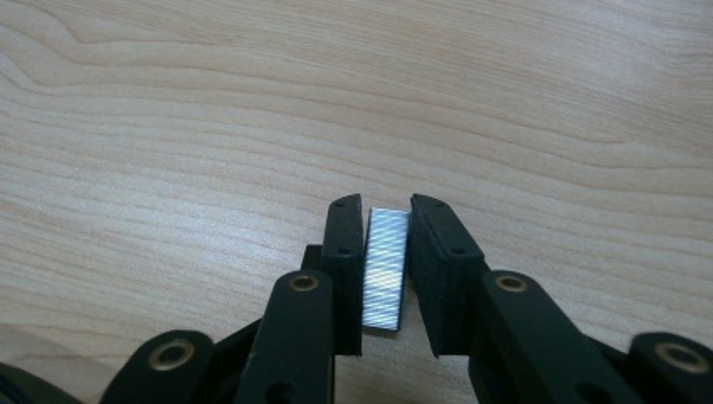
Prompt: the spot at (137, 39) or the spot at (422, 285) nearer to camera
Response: The spot at (422, 285) sits closer.

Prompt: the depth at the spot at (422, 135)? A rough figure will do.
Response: The spot at (422, 135) sits about 133 millimeters away.

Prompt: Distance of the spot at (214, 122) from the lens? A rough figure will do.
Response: The depth is 138 millimeters.

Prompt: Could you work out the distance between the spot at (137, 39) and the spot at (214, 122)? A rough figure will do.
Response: That's roughly 59 millimeters.

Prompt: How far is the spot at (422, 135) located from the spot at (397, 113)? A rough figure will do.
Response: They're about 13 millimeters apart.

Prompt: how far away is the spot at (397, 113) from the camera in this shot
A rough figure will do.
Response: 137 millimeters, roughly.

